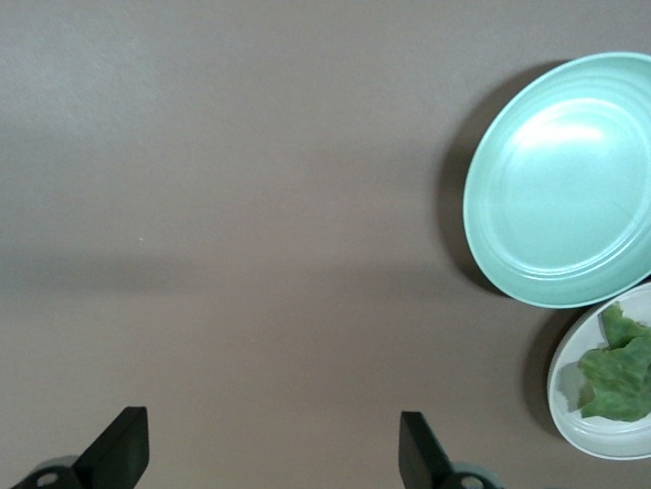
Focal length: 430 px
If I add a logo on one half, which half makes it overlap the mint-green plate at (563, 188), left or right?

right

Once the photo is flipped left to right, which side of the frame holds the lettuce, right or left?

left

